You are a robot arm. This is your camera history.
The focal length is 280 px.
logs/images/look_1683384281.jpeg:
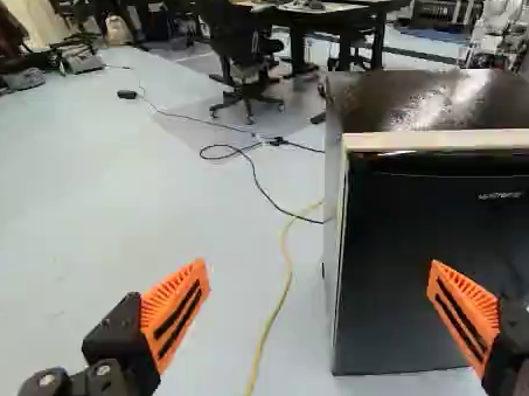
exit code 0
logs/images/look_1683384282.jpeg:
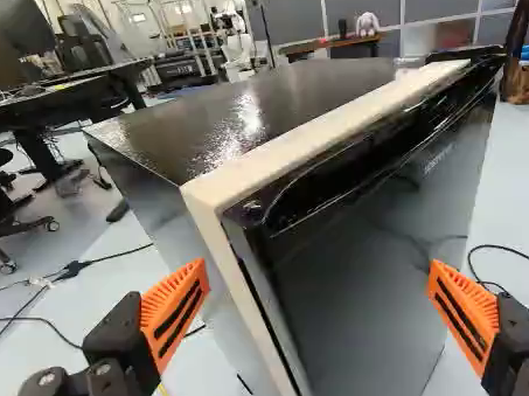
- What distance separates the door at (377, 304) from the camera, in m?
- About 0.29 metres.
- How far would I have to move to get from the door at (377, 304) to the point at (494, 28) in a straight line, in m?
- About 4.14 metres.
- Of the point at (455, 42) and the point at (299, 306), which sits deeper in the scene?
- The point at (455, 42).
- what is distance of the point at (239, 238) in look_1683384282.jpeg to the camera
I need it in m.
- About 0.17 metres.
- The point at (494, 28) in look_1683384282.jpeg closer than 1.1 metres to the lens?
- No.
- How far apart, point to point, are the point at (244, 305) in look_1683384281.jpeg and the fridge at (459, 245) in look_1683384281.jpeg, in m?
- About 0.83 metres.
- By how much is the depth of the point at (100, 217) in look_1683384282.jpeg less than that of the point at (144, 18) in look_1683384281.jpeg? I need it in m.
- 3.07 metres.
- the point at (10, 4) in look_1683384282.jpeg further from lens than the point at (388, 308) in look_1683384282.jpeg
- Yes.
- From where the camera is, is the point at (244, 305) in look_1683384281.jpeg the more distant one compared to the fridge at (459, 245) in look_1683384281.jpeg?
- Yes.
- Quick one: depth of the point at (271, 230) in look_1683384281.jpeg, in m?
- About 1.37 metres.
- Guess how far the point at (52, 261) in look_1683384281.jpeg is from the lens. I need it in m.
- About 1.43 metres.
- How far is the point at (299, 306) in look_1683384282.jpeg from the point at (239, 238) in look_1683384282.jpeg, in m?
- About 0.07 metres.
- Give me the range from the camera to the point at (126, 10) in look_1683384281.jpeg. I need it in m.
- About 5.01 metres.
